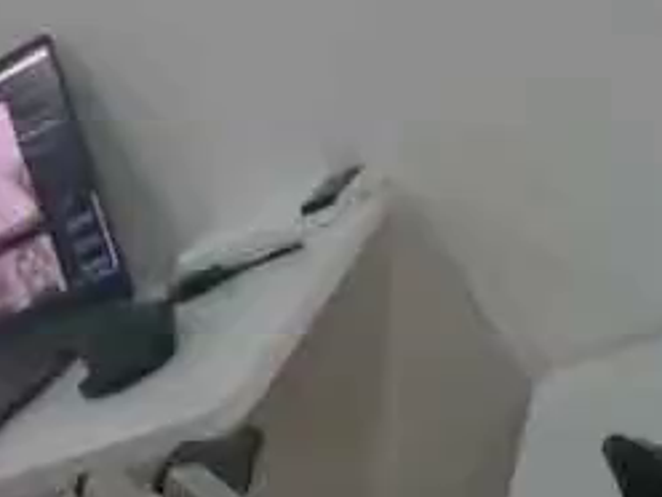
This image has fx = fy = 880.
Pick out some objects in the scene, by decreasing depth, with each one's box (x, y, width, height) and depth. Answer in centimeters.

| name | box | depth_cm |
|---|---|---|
| small black object | [171, 240, 133, 65] | 72.2 |
| small black object | [80, 299, 96, 99] | 58.2 |

